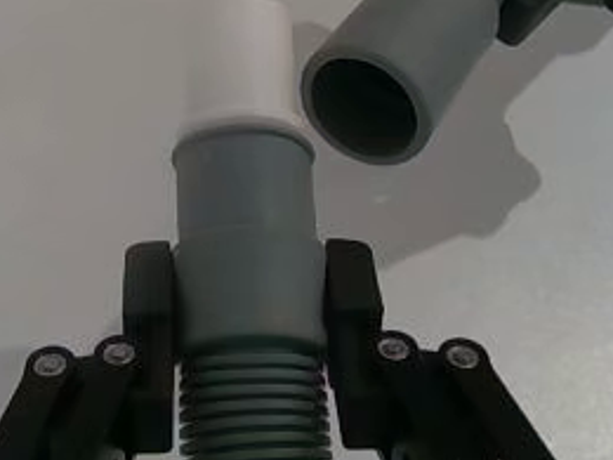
1. How far away from the viewer does the surface at (548, 397) sit?
(a) 46.9 cm
(b) 26.5 cm
(b) 26.5 cm
2. please estimate depth for the surface at (399, 255)
(a) 39.6 cm
(b) 28.0 cm
(b) 28.0 cm
3. Please determine how far apart the surface at (50, 109) and the surface at (246, 208) are.
(a) 14.4 cm
(b) 9.5 cm
(c) 6.3 cm
(d) 4.2 cm
(a) 14.4 cm
4. how far away is the surface at (399, 255) from the surface at (390, 255)
(Unit: cm)
0.3 cm.
5. Need to know how much deeper the surface at (602, 329) is than the surface at (246, 208).
(a) 12.7 cm
(b) 38.5 cm
(c) 7.3 cm
(d) 22.1 cm
(a) 12.7 cm
6. camera to the surface at (444, 300) distance pls
(a) 27.4 cm
(b) 46.4 cm
(a) 27.4 cm
